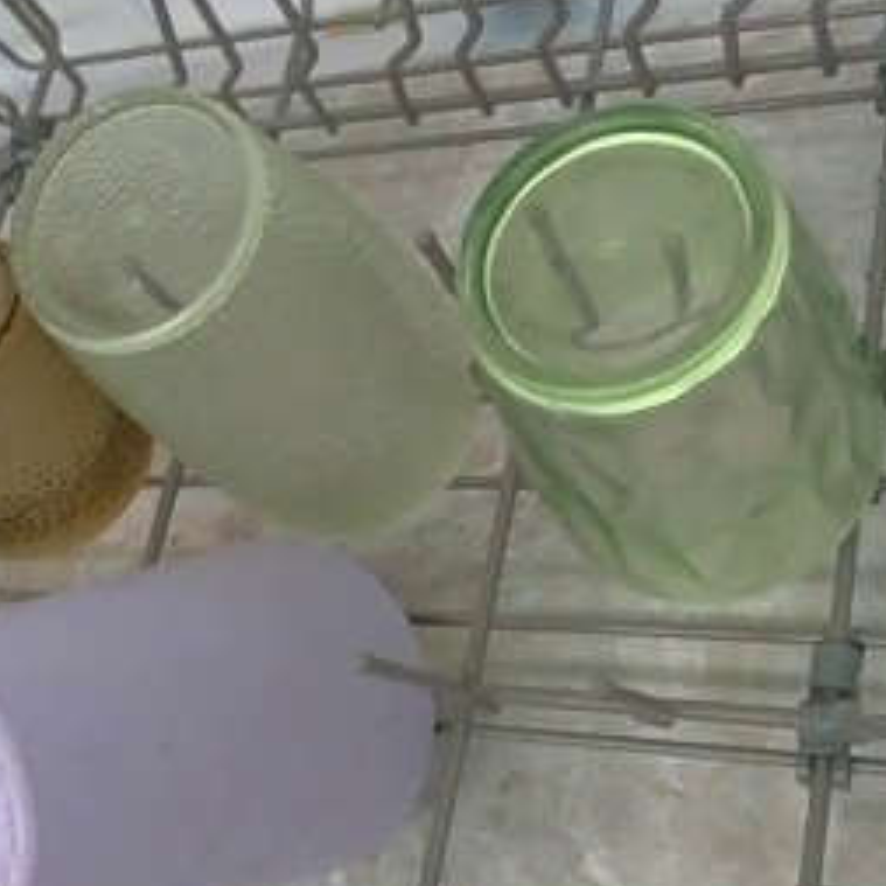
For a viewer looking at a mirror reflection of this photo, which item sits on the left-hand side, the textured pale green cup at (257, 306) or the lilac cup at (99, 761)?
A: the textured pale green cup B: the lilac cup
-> A
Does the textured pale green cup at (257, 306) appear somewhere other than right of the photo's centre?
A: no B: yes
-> B
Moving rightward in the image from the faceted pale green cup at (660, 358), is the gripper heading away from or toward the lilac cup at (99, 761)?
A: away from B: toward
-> A
